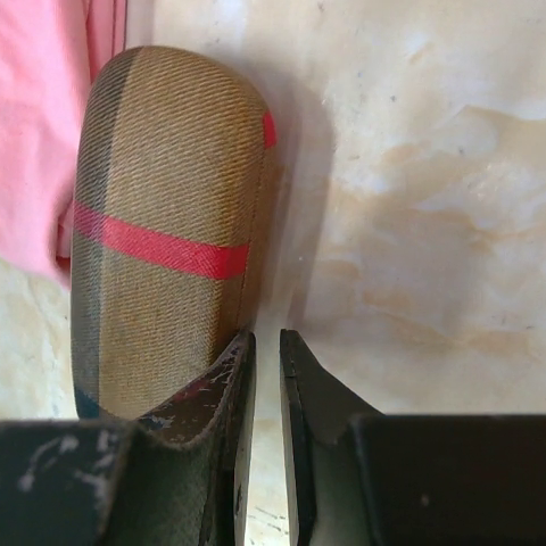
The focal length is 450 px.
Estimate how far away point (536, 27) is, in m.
0.10
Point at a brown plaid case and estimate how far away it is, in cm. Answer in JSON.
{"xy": [173, 204], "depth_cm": 12.0}
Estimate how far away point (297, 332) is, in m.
0.14
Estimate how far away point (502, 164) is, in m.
0.11
